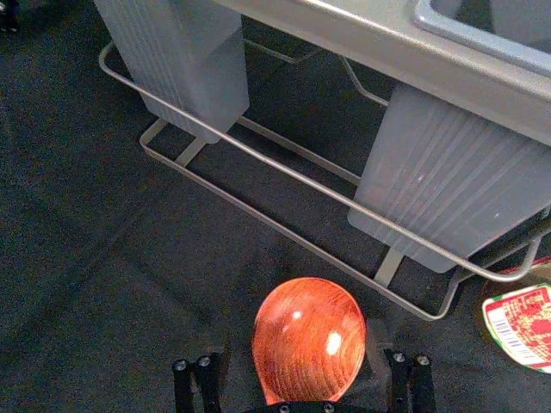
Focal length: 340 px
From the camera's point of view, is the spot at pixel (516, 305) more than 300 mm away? nope
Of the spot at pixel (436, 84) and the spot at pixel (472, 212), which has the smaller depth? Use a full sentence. Between the spot at pixel (436, 84) and the spot at pixel (472, 212), the one that comes first in depth is the spot at pixel (436, 84).
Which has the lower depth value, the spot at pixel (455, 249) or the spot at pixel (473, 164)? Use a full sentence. The spot at pixel (455, 249) and the spot at pixel (473, 164) differ in depth, and the closer of them is the spot at pixel (473, 164).
